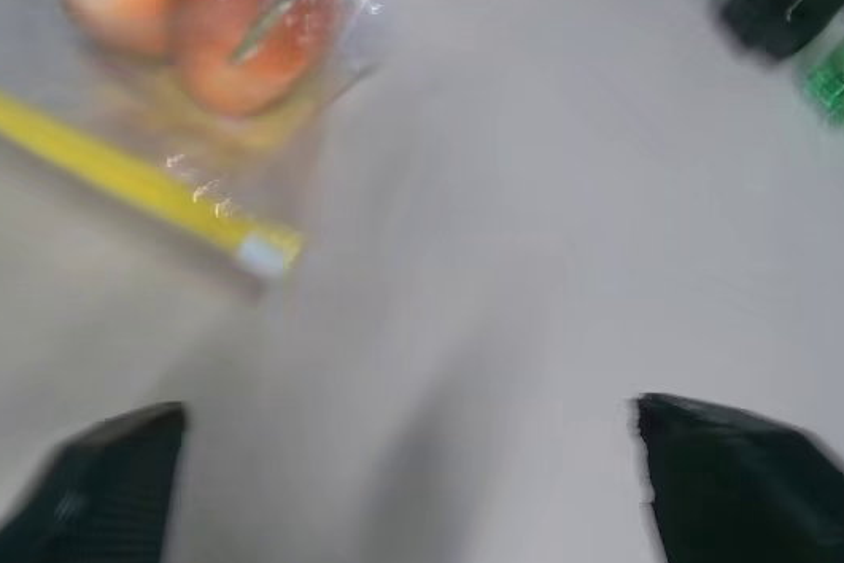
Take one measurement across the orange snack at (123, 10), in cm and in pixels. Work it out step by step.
Actual span ≈ 3.1 cm
Edge pixels: (69, 10), (170, 10)
Span in pixels = 170 - 69 = 101 px
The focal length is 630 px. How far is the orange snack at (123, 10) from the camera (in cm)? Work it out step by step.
Depth = focal length · actual span / span in pixels = 630 · 3.1 / 101 = 19.3 cm
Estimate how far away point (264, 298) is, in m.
0.167
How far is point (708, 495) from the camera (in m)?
0.076
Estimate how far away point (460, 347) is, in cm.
18.5
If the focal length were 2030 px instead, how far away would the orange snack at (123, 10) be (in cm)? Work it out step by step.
Depth = focal length · actual span / span in pixels = 2030 · 3.1 / 101 = 62.3 cm
